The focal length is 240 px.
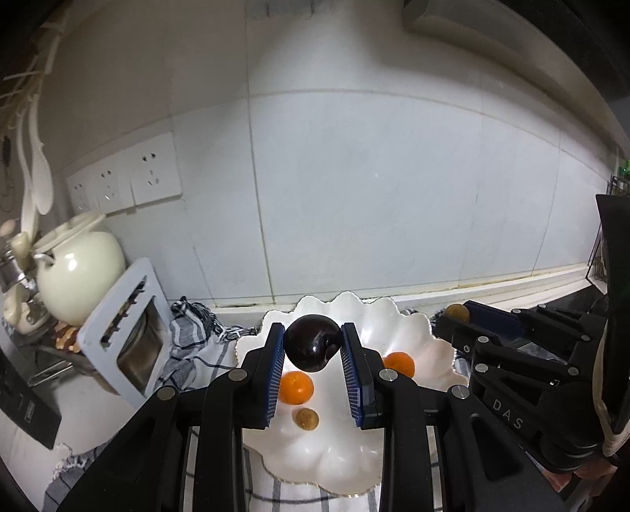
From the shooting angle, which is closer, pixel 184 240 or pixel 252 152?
pixel 252 152

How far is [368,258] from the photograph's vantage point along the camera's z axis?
362mm

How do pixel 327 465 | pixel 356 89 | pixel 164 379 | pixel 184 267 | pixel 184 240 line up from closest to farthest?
pixel 327 465 < pixel 356 89 < pixel 164 379 < pixel 184 240 < pixel 184 267

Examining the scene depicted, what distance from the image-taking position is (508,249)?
36.4cm

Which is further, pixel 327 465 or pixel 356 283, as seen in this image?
pixel 356 283

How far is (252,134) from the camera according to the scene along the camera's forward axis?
0.854ft

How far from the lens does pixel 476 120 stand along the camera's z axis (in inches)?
9.68

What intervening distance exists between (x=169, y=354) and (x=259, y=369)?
1.093 feet

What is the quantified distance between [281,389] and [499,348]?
0.798 ft

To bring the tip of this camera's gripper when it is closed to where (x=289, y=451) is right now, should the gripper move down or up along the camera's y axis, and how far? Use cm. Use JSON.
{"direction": "down", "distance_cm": 16.5}

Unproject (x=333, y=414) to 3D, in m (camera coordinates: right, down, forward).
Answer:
(0.027, 0.183, 0.261)

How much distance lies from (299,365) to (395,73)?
333mm

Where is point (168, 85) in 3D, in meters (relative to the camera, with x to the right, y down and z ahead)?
(-0.189, -0.240, 0.208)

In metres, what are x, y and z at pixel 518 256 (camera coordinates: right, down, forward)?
(0.437, -0.024, 0.374)

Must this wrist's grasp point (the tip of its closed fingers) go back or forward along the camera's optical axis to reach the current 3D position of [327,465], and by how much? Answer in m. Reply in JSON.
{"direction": "forward", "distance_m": 0.062}

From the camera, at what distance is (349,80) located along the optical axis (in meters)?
0.228

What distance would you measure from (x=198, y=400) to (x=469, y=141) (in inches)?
16.01

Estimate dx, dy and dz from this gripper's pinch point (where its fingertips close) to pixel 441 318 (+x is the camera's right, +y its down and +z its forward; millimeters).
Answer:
(92, 1, 21)

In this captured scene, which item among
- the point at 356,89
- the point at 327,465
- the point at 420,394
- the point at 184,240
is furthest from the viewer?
the point at 184,240

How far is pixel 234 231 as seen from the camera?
0.327m

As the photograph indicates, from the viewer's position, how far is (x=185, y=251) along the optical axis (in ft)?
1.107

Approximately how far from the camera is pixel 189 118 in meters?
0.238

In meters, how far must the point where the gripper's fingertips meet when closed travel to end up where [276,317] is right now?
0.215

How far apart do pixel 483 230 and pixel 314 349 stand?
39.4 centimetres

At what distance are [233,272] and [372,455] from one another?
319 millimetres

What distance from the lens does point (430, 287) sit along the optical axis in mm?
398

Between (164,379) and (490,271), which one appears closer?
(164,379)
